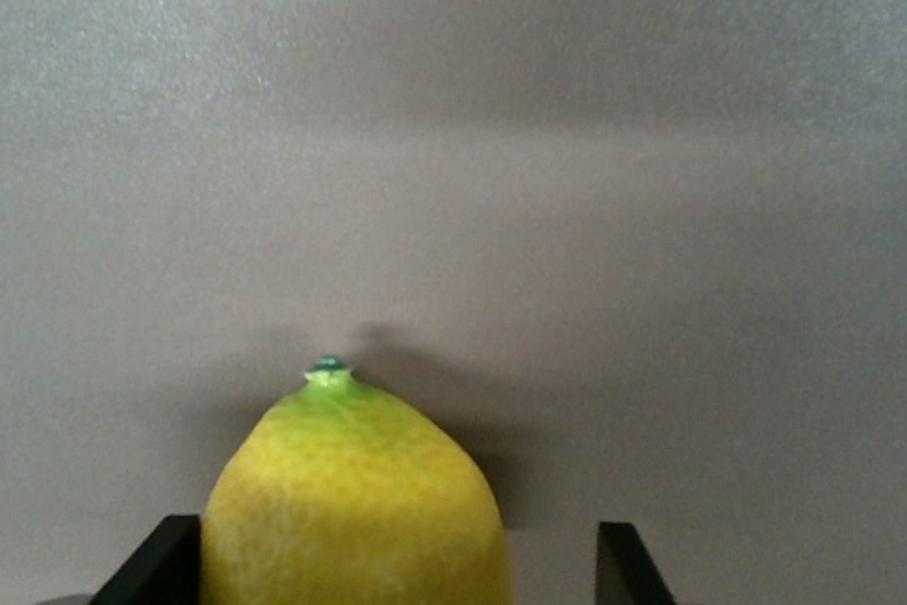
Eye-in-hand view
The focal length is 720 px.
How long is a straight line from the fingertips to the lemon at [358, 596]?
4.8 centimeters
